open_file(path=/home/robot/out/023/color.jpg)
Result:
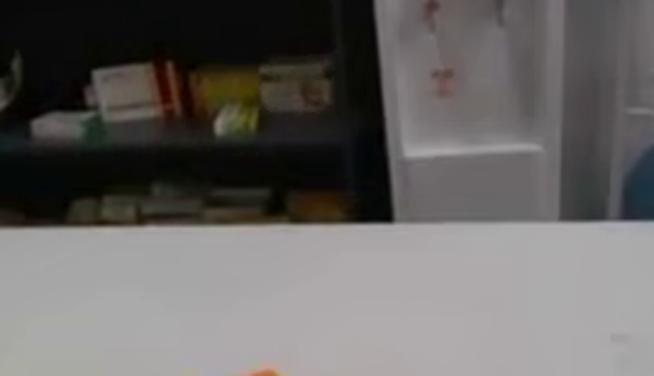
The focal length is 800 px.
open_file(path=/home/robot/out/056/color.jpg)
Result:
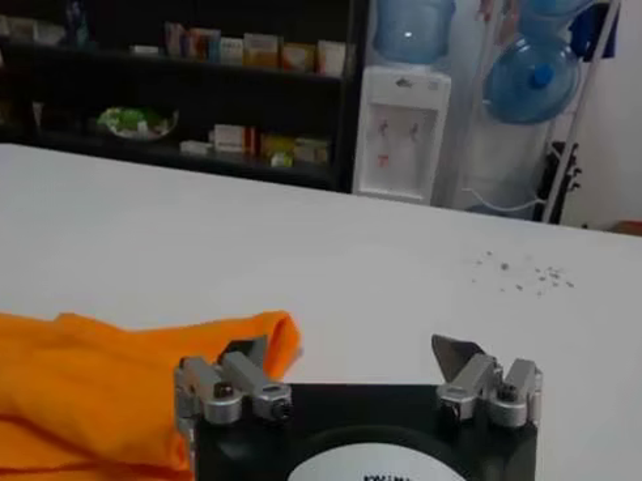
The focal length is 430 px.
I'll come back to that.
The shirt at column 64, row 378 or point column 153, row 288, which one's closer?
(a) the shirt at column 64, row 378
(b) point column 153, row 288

a

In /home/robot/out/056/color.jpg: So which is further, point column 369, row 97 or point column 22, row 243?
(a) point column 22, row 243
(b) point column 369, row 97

b

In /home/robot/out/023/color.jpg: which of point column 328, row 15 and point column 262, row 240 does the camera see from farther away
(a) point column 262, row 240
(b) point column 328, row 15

b

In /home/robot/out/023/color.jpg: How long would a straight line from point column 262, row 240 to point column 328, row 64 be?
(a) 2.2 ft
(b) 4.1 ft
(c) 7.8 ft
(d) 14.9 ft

b

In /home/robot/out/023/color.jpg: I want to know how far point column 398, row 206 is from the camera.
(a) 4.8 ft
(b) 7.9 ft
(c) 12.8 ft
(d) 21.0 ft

a

